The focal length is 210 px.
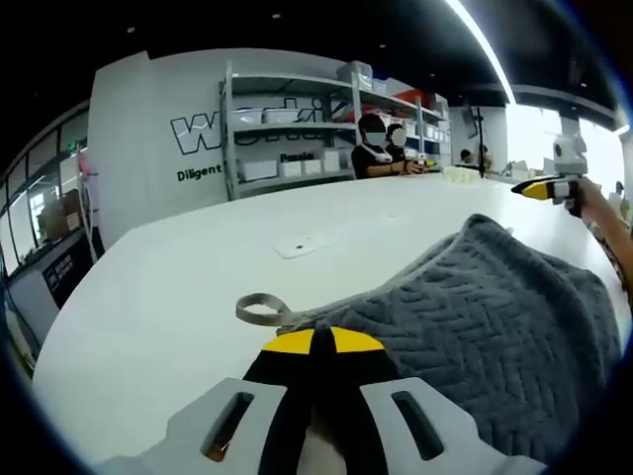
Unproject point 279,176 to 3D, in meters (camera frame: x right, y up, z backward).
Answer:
(-0.475, 0.707, -2.326)

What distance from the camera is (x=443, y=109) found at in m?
3.554

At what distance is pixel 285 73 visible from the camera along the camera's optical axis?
7.088ft

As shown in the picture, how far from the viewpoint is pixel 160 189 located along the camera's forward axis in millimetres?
1766

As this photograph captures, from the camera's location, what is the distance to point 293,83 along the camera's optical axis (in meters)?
1.887

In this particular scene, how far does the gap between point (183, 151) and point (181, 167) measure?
0.181 meters

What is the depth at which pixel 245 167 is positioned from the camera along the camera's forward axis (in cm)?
203.1

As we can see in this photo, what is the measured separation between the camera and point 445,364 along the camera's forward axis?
0.091 metres

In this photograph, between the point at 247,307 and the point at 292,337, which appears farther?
the point at 247,307

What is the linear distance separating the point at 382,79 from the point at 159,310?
4.462 m

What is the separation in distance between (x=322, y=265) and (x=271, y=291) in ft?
0.249

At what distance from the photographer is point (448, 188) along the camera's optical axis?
31.47 inches

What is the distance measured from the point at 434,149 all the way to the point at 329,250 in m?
4.932

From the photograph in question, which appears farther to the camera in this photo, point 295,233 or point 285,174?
point 285,174

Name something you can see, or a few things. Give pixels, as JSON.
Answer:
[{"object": "grey towel", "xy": [475, 317]}]

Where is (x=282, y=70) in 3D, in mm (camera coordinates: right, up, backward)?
(-513, 2240, -2129)

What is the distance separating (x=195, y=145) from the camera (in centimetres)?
188.6

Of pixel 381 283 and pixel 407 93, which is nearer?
pixel 381 283
